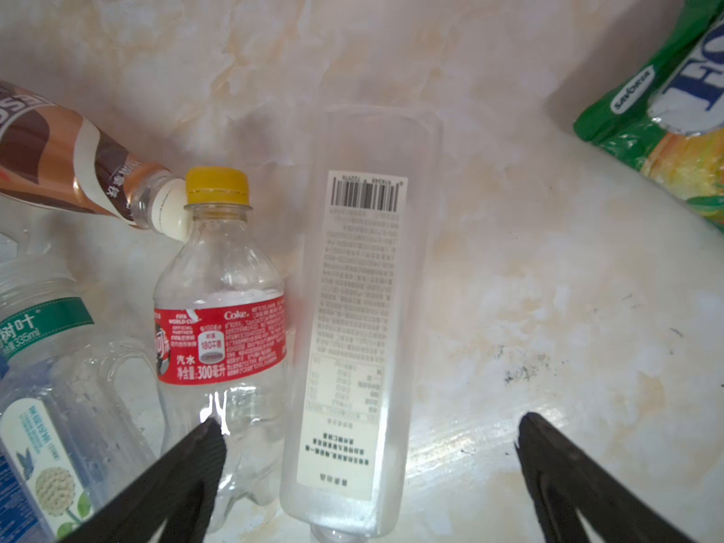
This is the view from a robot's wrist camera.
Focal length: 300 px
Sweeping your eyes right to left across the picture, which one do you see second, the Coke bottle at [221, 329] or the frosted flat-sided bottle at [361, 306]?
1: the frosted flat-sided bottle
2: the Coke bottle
2
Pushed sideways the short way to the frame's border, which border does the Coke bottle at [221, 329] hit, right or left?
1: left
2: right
1
